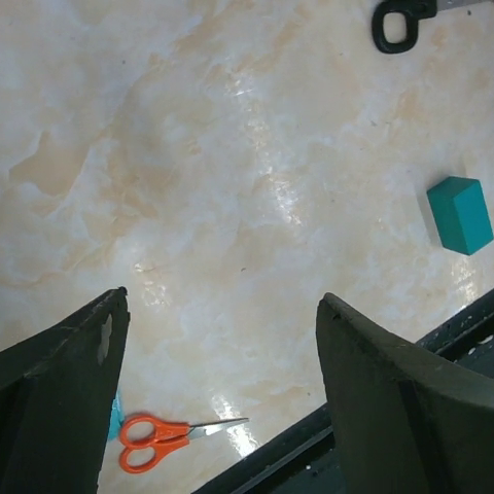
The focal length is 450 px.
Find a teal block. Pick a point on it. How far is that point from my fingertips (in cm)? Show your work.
Where the fingertips would meet: pixel (218, 304), depth ≈ 14.9 cm
Teal block: pixel (457, 203), depth ≈ 30.3 cm
Forward = object depth − fingertip depth = 30.3 − 14.9 = 15.4 cm
Right of the fingertips ≈ 16.4 cm
Down from the fingertips ≈ -4.9 cm
Distance = √(forward² + right² + down²) = √(15.4² + 16.4² + (-4.9)²) = 23.0 cm
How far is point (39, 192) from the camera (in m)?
0.24
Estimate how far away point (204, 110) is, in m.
0.26
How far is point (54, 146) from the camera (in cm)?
23.3
